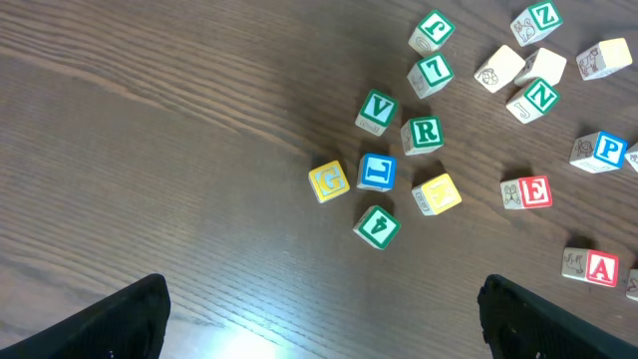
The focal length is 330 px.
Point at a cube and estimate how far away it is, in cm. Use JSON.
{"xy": [596, 158], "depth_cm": 31.7}
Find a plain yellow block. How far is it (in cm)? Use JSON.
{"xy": [326, 178], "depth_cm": 30.3}
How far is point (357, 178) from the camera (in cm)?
33.5
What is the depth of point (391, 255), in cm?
32.6
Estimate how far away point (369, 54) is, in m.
0.355
